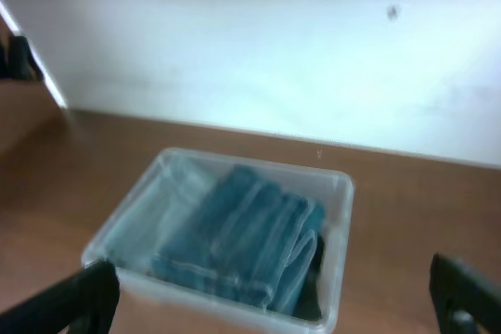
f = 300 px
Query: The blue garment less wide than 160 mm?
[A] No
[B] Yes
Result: A
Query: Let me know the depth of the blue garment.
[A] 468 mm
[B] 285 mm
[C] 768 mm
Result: A
